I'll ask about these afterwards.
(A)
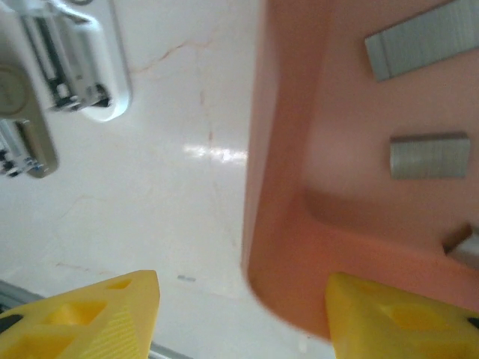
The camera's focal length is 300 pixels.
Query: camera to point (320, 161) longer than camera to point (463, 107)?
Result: Yep.
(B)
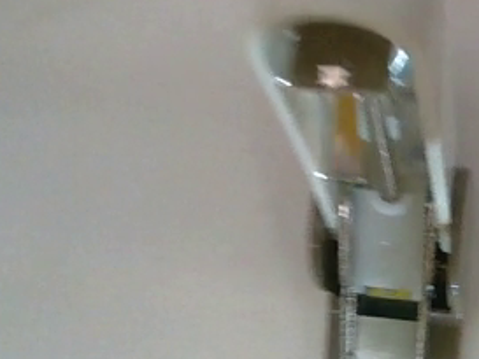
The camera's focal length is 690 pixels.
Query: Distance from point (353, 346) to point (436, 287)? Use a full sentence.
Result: A straight line from point (436, 287) to point (353, 346) would be 1.9 cm long.
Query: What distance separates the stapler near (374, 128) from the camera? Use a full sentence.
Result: From the lens, the stapler near (374, 128) is about 9.9 cm away.
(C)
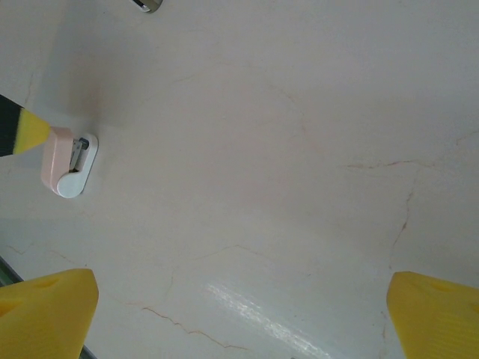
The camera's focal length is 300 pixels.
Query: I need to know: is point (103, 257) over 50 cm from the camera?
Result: Nope.
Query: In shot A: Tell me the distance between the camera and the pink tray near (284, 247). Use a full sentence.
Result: The distance between the camera and the pink tray near (284, 247) comes out to 11.0 cm.
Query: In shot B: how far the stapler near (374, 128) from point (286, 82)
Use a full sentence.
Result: The vector from the stapler near (374, 128) to point (286, 82) has a length of 2.0 cm.
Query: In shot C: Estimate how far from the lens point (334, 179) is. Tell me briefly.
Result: Point (334, 179) appears at a camera distance of 17.7 cm.
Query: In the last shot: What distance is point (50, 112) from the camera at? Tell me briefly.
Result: By my estimate, point (50, 112) is 35.3 cm from the camera.
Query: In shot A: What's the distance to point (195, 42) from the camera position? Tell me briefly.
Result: The scene depth at point (195, 42) is 10.3 cm.
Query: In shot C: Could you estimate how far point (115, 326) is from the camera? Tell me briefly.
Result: Point (115, 326) appears at a camera distance of 24.8 cm.
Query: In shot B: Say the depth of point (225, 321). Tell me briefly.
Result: Measured from the camera, point (225, 321) is 15.6 cm away.
